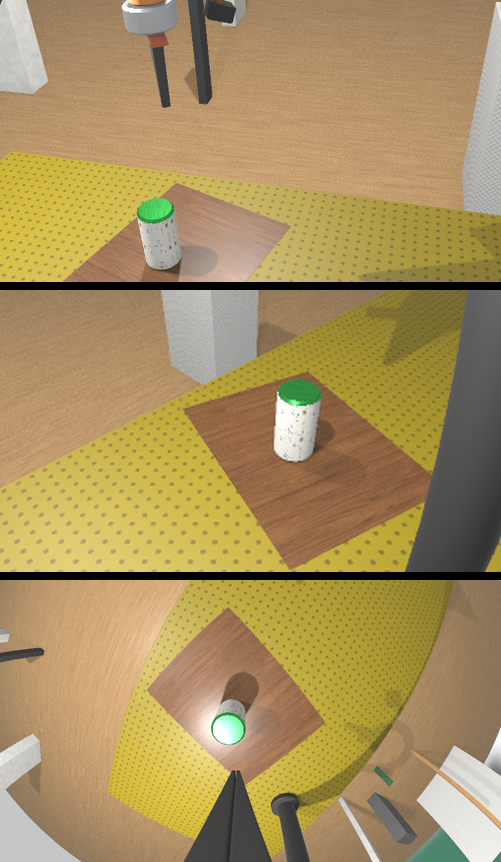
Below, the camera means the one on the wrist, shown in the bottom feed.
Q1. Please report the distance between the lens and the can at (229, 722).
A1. 35.9 cm.

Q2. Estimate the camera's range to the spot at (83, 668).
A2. 109.4 cm.

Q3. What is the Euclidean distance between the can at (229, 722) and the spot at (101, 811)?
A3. 222.9 cm.

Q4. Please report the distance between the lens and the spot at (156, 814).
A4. 59.0 cm.

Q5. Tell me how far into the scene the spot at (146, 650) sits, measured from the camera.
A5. 109.7 cm.

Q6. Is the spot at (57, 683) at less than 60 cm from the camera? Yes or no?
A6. No.

